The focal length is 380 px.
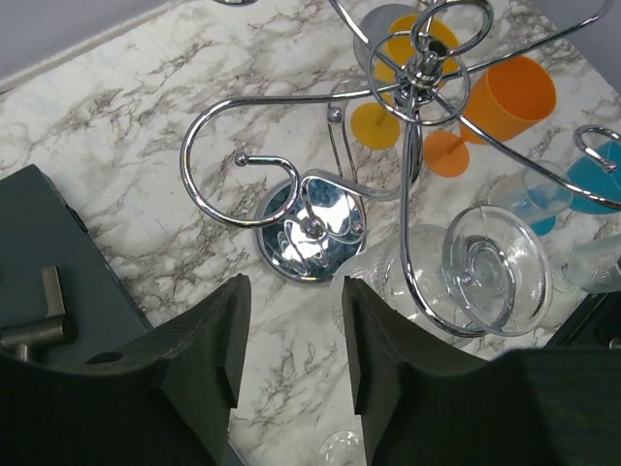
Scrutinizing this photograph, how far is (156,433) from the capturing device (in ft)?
0.216

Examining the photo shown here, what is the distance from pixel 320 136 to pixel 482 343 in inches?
14.13

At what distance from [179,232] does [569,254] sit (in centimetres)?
52.3

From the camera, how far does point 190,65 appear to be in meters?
0.529

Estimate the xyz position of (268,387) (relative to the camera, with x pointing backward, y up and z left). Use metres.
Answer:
(-0.447, -0.177, 0.054)

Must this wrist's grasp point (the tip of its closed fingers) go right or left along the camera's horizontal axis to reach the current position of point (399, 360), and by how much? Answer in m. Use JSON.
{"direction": "right", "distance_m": 0.022}

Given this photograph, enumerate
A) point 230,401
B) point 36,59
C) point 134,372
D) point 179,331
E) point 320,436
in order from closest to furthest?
point 134,372, point 179,331, point 230,401, point 320,436, point 36,59

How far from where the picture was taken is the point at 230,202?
0.492 meters

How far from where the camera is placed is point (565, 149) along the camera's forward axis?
1.995 ft

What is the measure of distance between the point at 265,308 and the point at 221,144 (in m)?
0.225

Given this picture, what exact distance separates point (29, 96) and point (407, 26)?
0.472 metres

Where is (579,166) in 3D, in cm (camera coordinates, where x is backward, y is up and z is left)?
(-45.0, 8.5, -31.8)

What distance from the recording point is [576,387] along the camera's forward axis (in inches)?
1.25

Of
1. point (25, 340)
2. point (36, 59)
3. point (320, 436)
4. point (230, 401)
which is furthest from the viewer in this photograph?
point (36, 59)

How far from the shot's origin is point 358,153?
21.29 inches

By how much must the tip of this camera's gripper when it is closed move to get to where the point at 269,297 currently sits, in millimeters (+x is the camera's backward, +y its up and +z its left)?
(-323, -55, 48)

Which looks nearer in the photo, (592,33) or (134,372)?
(134,372)

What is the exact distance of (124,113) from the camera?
1.627ft

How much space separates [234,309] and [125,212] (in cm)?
40.4

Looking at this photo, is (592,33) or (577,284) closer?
(577,284)

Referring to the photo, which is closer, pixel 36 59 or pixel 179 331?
pixel 179 331

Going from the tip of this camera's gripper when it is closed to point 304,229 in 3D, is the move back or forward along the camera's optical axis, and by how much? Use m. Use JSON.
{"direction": "forward", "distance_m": 0.334}

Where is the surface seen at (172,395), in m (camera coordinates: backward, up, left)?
(-0.072, -0.030, 0.027)

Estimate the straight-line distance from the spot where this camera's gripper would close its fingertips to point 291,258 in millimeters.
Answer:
326

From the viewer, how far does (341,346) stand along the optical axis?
473 mm

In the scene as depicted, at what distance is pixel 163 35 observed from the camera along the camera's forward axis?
534 millimetres

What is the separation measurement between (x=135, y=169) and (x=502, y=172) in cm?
52.3
